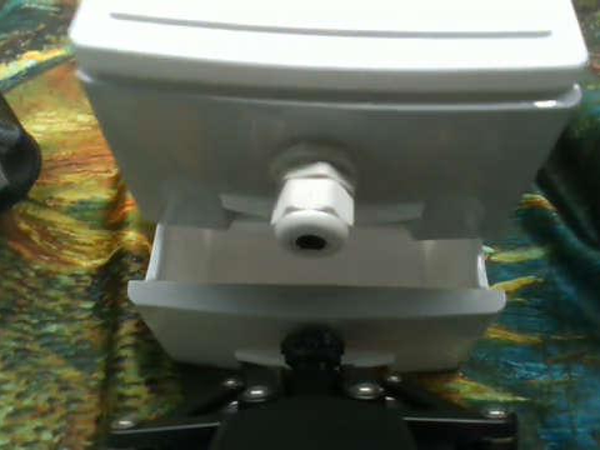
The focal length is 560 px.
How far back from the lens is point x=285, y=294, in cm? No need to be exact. 21 cm, roughly.
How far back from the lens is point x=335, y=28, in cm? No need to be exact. It's 19 cm away.
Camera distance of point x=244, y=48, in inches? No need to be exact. Approximately 7 in.
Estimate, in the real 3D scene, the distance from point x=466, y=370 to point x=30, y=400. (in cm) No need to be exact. Roughly 25 cm in a straight line.
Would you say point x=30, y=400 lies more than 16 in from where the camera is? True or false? False.
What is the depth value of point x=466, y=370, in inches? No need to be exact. Looks like 13 in.
